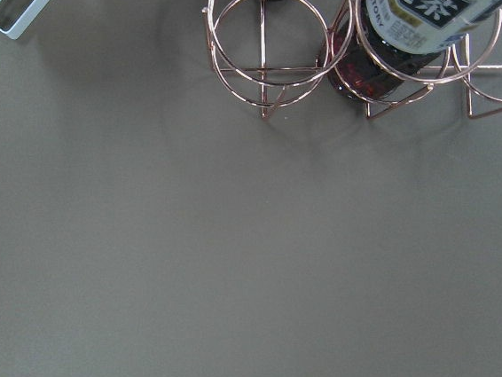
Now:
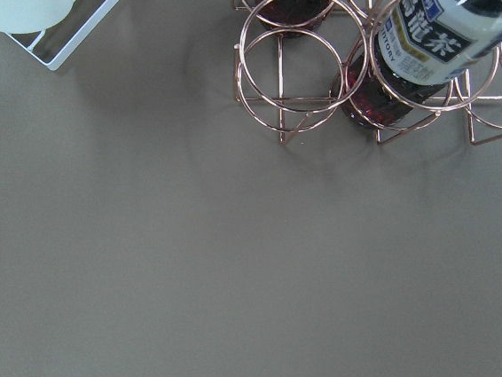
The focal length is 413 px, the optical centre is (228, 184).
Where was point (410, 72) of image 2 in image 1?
[400, 39]
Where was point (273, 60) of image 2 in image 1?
[255, 26]
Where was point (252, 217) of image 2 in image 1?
[231, 198]
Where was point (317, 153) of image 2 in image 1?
[301, 129]
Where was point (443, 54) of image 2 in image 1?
[437, 18]
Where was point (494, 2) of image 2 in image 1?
out of view
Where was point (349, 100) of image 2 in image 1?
[334, 71]
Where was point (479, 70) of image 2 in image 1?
[479, 36]
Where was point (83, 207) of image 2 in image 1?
[51, 188]
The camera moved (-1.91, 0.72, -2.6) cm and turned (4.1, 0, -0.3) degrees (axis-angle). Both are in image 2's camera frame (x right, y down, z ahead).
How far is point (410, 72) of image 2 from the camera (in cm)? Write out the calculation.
Same point in image 1: (400, 39)
Lens distortion: small
Without the rotation = (400, 39) rotated by (-4.1, 0, 0.3) degrees = (397, 72)
Disparity in x = 397 − 410 = -13 px
Pixels from centre = 397 − 228 = 169 px
Depth = (focal length × move right − pixels from centre × move ahead) ÷ disparity = (413 × (-1.91) − 169 × (-2.6)) ÷ (-13) = (-788.83 − (-439.4)) ÷ (-13) = -349.43 ÷ (-13) = 26.9 cm
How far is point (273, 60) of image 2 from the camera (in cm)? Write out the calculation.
Same point in image 1: (255, 26)
Lens distortion: small
Without the rotation = (255, 26) rotated by (-4.1, 0, 0.3) degrees = (255, 59)
Disparity in x = 255 − 273 = -18 px
Pixels from centre = 255 − 228 = 27 px
Depth = (focal length × move right − pixels from centre × move ahead) ÷ disparity = (413 × (-1.91) − 27 × (-2.6)) ÷ (-18) = (-788.83 − (-70.2)) ÷ (-18) = -718.63 ÷ (-18) = 39.9 cm
